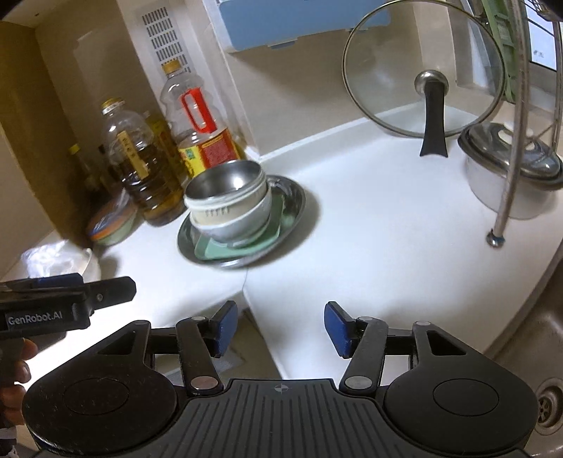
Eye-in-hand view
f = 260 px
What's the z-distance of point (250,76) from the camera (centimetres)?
37.8 cm
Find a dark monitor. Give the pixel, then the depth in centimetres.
no dark monitor in view
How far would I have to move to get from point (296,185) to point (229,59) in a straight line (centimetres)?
24.4 cm
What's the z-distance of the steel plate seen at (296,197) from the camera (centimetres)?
39.2 cm
